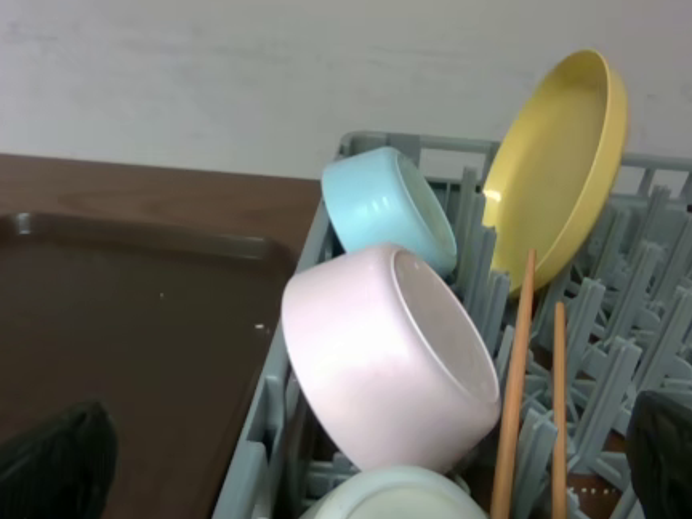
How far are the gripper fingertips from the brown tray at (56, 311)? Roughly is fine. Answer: 360mm
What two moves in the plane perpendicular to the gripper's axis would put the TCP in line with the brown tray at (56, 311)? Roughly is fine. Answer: 224mm left, 125mm down
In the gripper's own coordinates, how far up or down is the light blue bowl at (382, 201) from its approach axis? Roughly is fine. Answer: 34mm down
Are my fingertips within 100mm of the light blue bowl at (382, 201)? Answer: no
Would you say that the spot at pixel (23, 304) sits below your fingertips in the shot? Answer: no
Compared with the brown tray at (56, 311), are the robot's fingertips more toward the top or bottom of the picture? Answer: bottom
